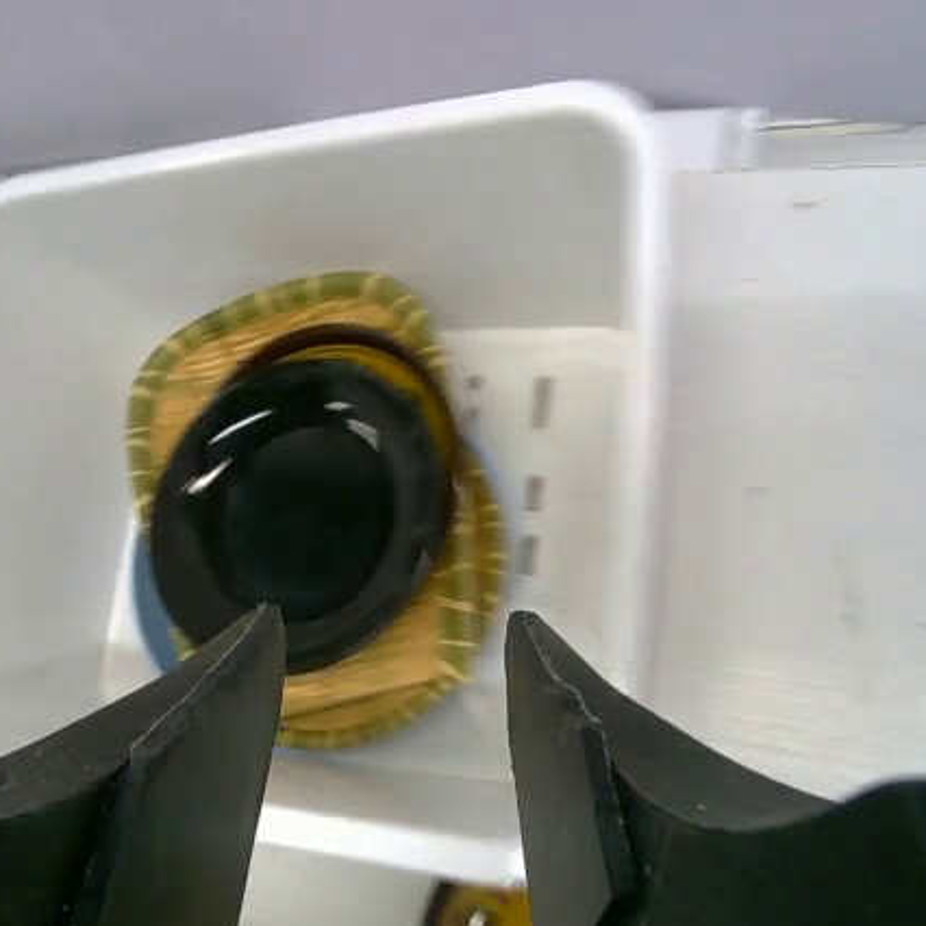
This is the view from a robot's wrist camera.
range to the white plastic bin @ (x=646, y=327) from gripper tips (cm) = 16.8
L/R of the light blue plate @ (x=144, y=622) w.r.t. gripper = left
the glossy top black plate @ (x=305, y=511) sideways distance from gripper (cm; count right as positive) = -5.1
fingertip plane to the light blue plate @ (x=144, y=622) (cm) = 16.1
